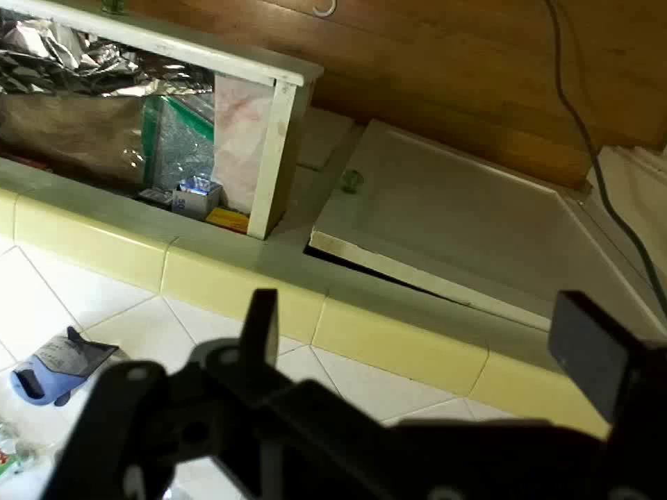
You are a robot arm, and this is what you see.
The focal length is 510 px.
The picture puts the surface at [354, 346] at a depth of 18.7 in.
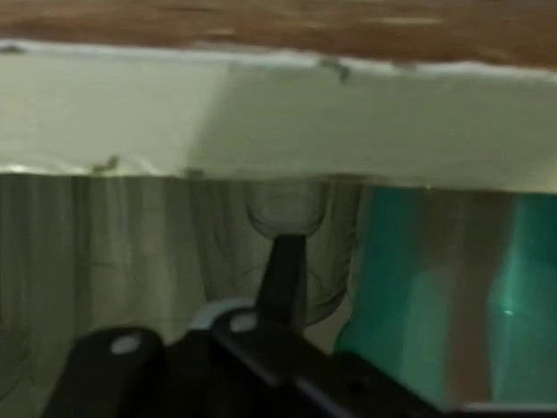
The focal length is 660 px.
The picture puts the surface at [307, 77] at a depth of 4.1 in.
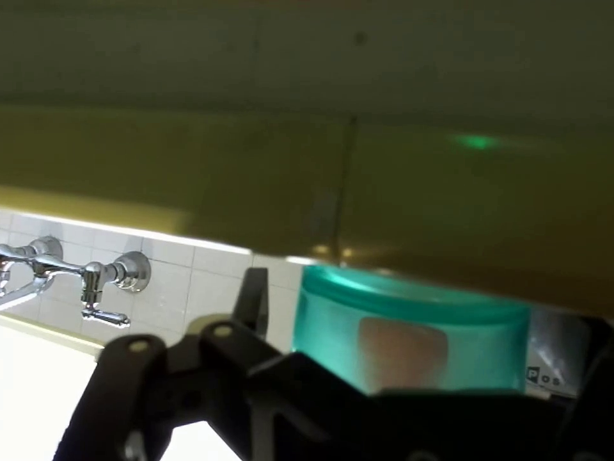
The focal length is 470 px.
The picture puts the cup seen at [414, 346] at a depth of 5.7 in.
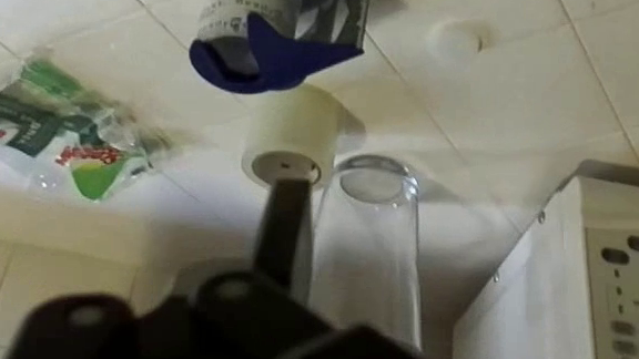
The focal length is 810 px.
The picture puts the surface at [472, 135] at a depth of 20.9 in.
